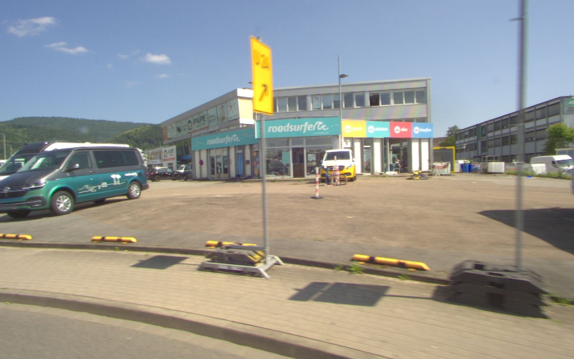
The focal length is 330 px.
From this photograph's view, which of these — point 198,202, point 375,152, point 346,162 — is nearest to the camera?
point 198,202

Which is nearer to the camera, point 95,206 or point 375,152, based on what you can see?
point 95,206

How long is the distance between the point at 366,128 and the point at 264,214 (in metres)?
21.1

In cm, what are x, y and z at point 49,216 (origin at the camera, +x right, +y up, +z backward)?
(-686, -103, -950)

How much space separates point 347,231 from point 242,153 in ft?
80.6

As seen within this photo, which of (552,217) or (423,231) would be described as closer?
(423,231)

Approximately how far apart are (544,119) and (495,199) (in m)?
57.2

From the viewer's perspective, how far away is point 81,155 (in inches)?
429

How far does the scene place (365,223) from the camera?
696 cm

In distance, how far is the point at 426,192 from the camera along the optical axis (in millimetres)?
12137

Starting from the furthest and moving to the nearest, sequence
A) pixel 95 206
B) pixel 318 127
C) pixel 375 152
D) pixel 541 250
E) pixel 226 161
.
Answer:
pixel 226 161 > pixel 375 152 > pixel 318 127 > pixel 95 206 > pixel 541 250

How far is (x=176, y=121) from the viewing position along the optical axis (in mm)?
59321

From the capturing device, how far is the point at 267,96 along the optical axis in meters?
4.60

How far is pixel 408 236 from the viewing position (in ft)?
19.4

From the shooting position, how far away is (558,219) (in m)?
6.89

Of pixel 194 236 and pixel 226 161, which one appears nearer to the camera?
pixel 194 236

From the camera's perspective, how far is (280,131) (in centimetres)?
2508

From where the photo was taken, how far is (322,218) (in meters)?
7.52

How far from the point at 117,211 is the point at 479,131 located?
8576cm

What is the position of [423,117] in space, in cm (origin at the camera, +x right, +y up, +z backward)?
(1668, 727, -4008)

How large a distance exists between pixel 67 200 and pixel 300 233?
754 centimetres

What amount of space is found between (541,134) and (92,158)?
215ft

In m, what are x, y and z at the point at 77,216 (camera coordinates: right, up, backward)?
(-5.77, -0.98, -9.07)
